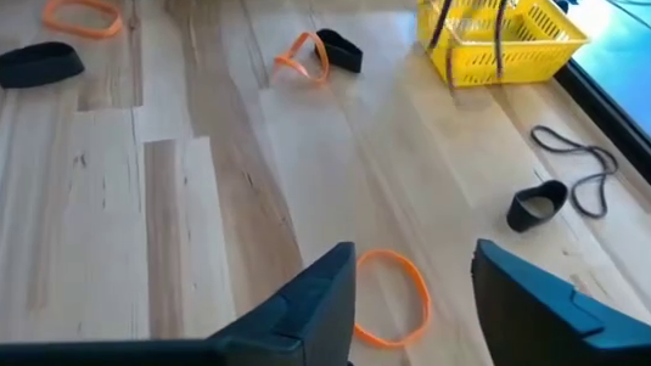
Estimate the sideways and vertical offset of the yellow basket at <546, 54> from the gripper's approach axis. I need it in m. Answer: You'd move 0.149 m to the right and 0.046 m up.
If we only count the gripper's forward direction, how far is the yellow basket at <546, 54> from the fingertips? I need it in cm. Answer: Still 31.1 cm.
